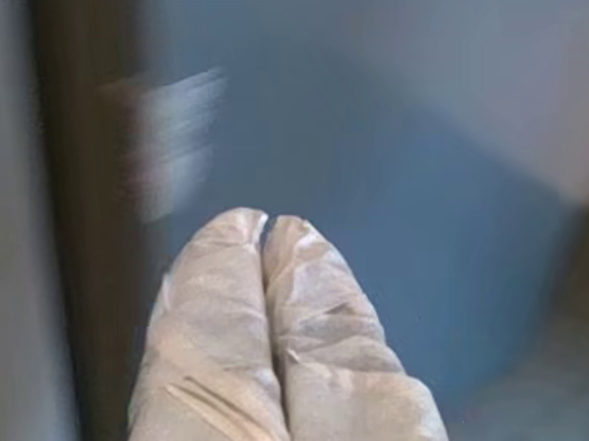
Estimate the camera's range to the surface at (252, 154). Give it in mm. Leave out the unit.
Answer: 634
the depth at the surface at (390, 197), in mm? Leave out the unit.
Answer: 805
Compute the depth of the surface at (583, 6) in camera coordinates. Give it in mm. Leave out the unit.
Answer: 879
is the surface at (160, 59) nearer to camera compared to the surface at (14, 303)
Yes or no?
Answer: Yes
